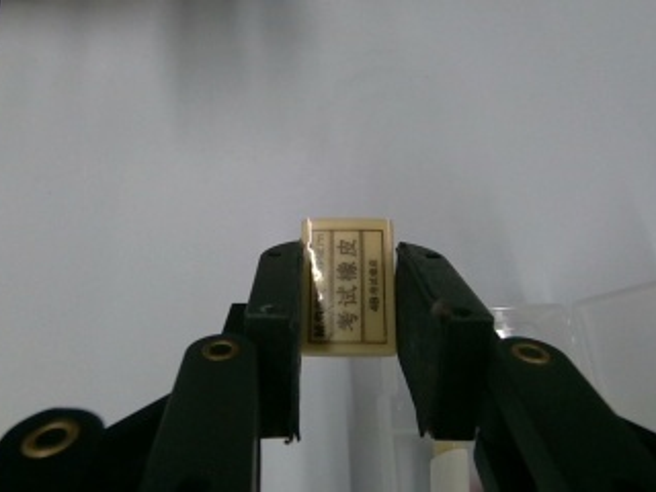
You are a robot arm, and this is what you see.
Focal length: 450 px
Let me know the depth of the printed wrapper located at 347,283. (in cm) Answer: 9.6 centimeters.
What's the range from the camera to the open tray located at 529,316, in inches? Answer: 7.4 inches, roughly.
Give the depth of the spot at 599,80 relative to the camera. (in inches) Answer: 9.7 inches, roughly.
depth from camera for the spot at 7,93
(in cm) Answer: Close to 21.1 centimeters.
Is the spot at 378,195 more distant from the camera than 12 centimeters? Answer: yes
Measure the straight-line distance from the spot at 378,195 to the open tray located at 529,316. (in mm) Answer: Just about 82 millimeters.
